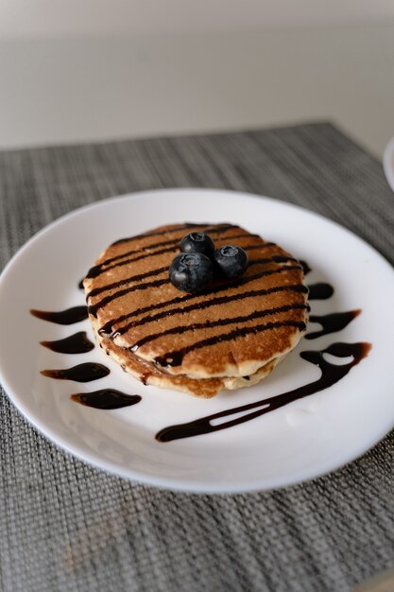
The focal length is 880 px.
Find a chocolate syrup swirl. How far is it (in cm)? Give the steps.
Location: (279, 399)
Edges: (160, 441), (369, 348)
Size in pixels = sqrt((369 - 160)^2 + (441 - 348)^2) = 229 px
True size ≈ 9.9 cm
Distance = focal length * true size / size in pixels = 880 * 9.9 / 229 = 38.0 cm
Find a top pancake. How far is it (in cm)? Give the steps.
Location: (199, 316)
Edges: (86, 291), (305, 316)
Size in pixels = sqrt((305 - 86)^2 + (316 - 291)^2) = 220 px
True size ≈ 9.9 cm
Distance = focal length * true size / size in pixels = 880 * 9.9 / 220 = 39.6 cm
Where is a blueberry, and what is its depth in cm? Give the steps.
Location: (191, 271)
Edges: (170, 276), (212, 267)
Size in pixels = sqrt((212 - 170)^2 + (276 - 267)^2) = 43 px
True size ≈ 1.9 cm
Distance = focal length * true size / size in pixels = 880 * 1.9 / 43 = 38.9 cm
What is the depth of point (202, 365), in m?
0.370
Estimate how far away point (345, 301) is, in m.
0.430
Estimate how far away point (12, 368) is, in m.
0.375
